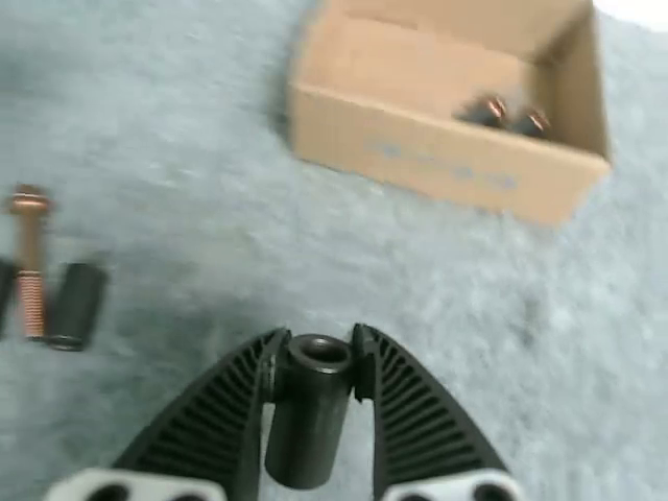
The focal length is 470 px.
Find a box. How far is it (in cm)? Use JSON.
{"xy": [386, 70], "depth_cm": 30.7}
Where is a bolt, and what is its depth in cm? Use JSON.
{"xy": [28, 204], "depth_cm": 21.6}
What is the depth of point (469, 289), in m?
0.231
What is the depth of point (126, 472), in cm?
7.3
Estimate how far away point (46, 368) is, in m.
0.190
